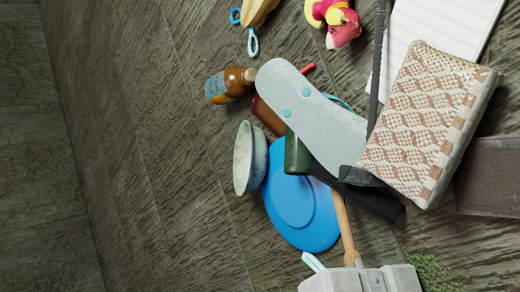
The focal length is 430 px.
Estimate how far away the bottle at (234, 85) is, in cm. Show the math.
Opposite edges: (206, 96), (257, 70)
Actual span parallel to the image plane ≈ 11.9 cm
Span in pixels = √((257 - 206)² + (96 - 70)²) = 57 px
Depth = focal length · actual span / span in pixels = 430 · 11.9 / 57 = 89.8 cm
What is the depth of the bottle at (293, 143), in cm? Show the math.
Opposite edges: (303, 87), (304, 175)
Actual span parallel to the image plane ≈ 15.3 cm
Span in pixels = √((304 - 303)² + (175 - 87)²) = 88 px
Depth = focal length · actual span / span in pixels = 430 · 15.3 / 88 = 74.8 cm
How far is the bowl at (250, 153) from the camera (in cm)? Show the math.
Opposite edges: (245, 119), (241, 196)
Actual span parallel to the image plane ≈ 15.7 cm
Span in pixels = √((245 - 241)² + (196 - 119)²) = 77 px
Depth = focal length · actual span / span in pixels = 430 · 15.7 / 77 = 87.7 cm
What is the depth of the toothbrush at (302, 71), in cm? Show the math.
Opposite edges: (251, 100), (315, 64)
Actual span parallel to the image plane ≈ 13.9 cm
Span in pixels = √((315 - 251)² + (100 - 64)²) = 73 px
Depth = focal length · actual span / span in pixels = 430 · 13.9 / 73 = 81.9 cm
